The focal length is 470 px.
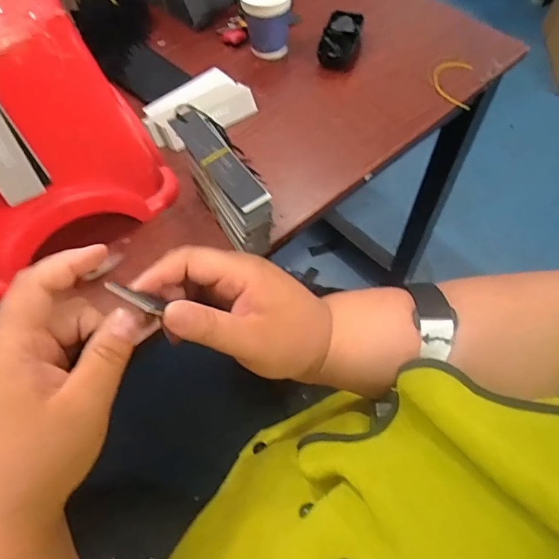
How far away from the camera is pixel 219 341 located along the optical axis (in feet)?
0.86

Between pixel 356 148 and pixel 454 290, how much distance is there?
0.33 m

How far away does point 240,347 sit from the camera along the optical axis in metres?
0.27

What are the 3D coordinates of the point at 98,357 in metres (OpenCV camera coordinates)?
(-0.092, 0.040, 0.244)

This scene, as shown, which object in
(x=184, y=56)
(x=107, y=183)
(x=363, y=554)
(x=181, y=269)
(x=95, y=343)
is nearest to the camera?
(x=363, y=554)

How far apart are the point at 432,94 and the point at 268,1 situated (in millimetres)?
256

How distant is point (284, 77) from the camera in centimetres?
67.0

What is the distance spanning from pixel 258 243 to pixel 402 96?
32.7 centimetres

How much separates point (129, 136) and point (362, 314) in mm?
341

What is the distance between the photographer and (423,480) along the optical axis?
20.6cm

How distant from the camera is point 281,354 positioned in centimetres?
27.6

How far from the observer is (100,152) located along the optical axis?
1.621 feet

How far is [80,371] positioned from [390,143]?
479 mm

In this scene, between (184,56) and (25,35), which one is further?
(184,56)

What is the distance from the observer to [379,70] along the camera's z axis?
0.67m

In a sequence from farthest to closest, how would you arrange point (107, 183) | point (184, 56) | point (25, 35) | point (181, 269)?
point (184, 56) → point (107, 183) → point (25, 35) → point (181, 269)

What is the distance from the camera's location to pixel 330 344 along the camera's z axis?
0.30m

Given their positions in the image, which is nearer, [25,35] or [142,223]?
[25,35]

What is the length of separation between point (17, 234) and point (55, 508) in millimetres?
325

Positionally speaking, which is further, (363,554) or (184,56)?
(184,56)

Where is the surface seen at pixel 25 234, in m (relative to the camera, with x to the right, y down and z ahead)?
(-0.254, -0.045, 0.480)

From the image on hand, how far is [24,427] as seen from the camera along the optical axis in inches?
8.62

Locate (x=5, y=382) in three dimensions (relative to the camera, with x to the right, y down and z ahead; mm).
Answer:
(-126, 47, 223)
